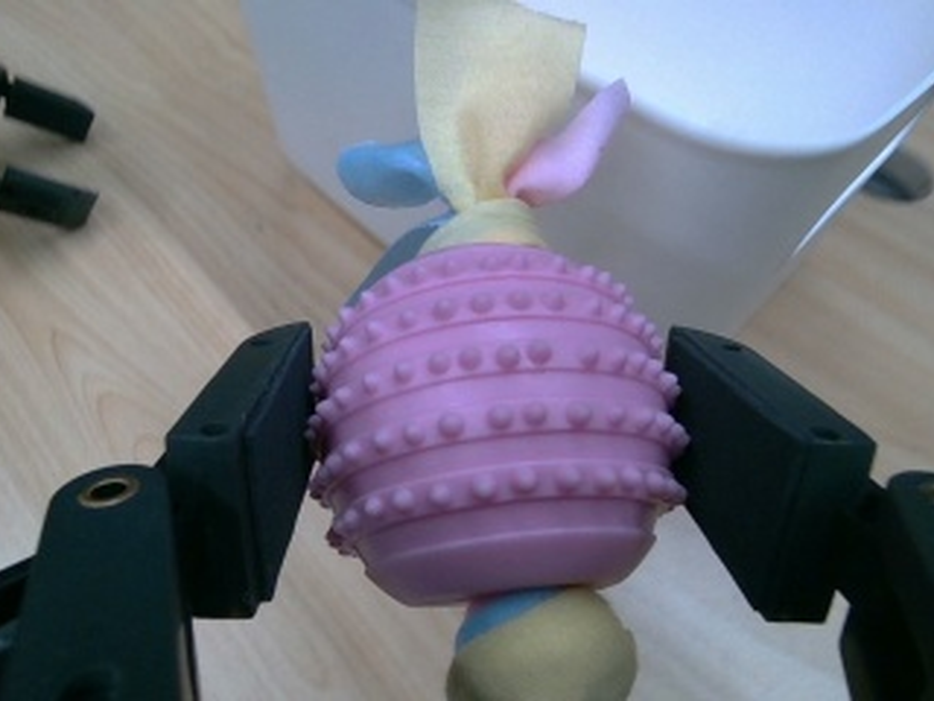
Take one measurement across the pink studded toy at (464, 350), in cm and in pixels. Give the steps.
Actual size ≈ 4.9 cm
Edge pixels: (325, 350), (661, 350)
Size in pixels = 661 − 325 = 336 px
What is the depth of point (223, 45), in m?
0.408
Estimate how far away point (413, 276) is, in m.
0.088
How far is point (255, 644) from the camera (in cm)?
22.1
